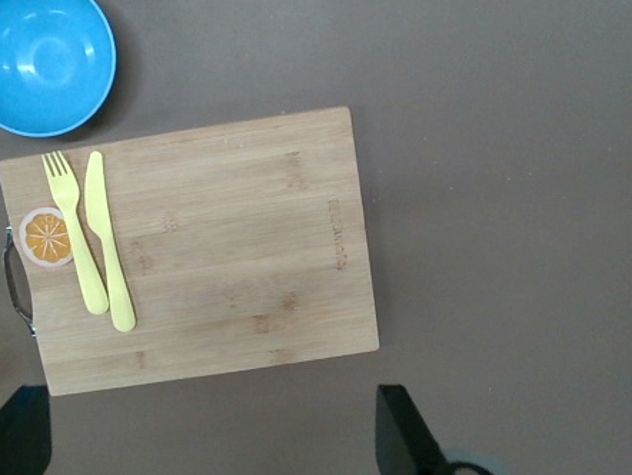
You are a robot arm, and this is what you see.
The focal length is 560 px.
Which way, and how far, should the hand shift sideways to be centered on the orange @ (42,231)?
For the orange @ (42,231): 0.183 m left.
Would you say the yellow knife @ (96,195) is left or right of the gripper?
Left!
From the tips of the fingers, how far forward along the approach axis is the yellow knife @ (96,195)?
The yellow knife @ (96,195): 0.350 m.
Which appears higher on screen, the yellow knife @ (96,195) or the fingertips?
The yellow knife @ (96,195) is higher in the picture.
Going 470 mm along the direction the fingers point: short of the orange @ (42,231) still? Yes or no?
no
